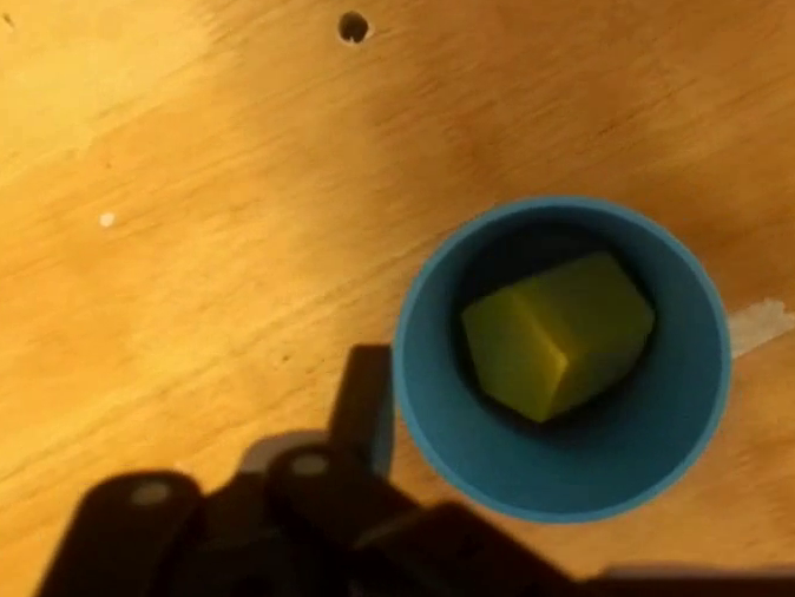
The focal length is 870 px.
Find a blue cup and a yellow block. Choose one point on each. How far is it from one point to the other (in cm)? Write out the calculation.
Blue cup: at (573, 481), depth ≈ 20.2 cm
Yellow block: at (552, 340), depth ≈ 23.8 cm
Difference across the image ≈ 3.2 cm
Depth difference = 23.8 − 20.2 = 3.6 cm
Distance = √(difference across the image² + depth difference²) = √(3.2² + 3.6²) = 4.8 cm
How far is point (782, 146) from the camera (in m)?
0.277
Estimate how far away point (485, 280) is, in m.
0.276
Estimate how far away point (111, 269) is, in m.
0.298
